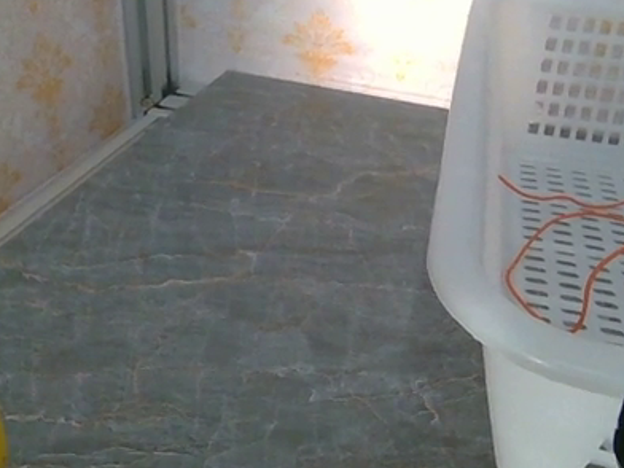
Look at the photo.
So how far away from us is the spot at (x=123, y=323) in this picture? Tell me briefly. Approximately 0.278 meters.
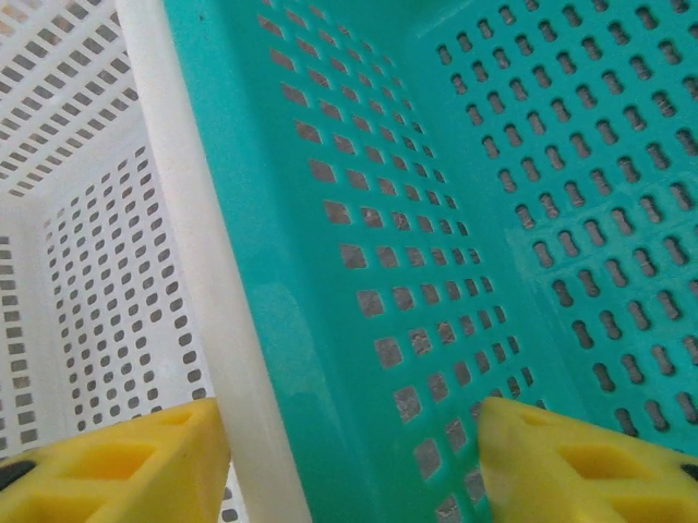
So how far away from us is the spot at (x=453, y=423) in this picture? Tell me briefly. Approximately 0.093 meters.
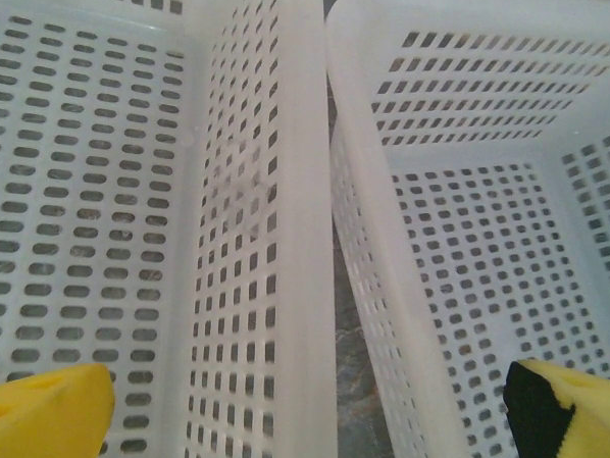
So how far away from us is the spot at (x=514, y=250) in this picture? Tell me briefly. Approximately 0.276 meters.
